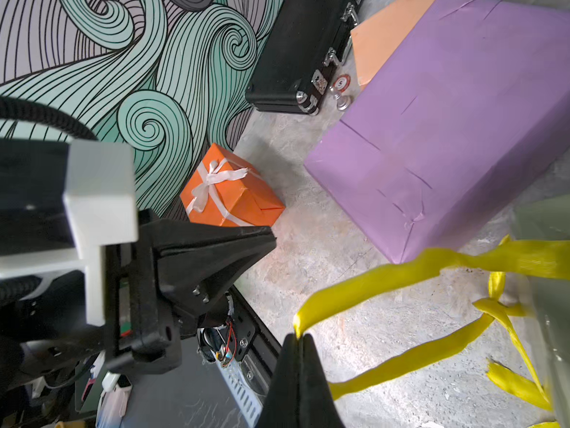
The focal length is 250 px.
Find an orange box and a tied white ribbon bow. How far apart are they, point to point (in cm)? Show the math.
Orange box: pixel (242, 201), depth ≈ 42.1 cm
Tied white ribbon bow: pixel (203, 191), depth ≈ 47.0 cm
Gap across the image ≈ 8.6 cm
Depth gap = 47.0 - 42.1 = 4.9 cm
Distance = √(gap across the image² + depth gap²) = √(8.6² + 4.9²) = 9.9 cm
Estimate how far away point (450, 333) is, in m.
0.286
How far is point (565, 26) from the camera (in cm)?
19.9
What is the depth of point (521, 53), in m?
0.211
